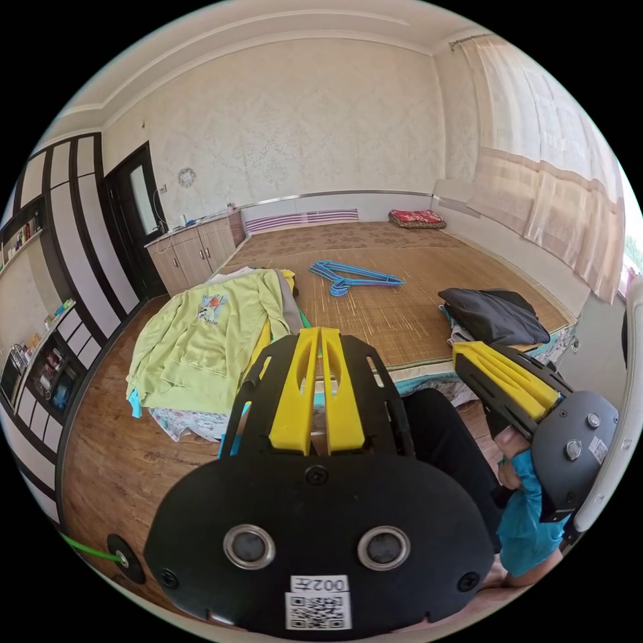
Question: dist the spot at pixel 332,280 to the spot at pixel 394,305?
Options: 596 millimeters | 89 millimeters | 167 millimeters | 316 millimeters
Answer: 316 millimeters

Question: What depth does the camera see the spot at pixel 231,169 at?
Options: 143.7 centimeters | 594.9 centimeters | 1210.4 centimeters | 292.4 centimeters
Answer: 143.7 centimeters

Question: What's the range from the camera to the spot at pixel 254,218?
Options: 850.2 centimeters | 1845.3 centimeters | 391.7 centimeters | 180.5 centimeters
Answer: 180.5 centimeters

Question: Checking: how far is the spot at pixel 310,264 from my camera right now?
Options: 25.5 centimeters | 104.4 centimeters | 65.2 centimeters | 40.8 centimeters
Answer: 104.4 centimeters

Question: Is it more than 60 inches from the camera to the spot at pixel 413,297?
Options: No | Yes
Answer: No

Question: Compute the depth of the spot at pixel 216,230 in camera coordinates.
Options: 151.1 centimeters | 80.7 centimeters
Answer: 151.1 centimeters

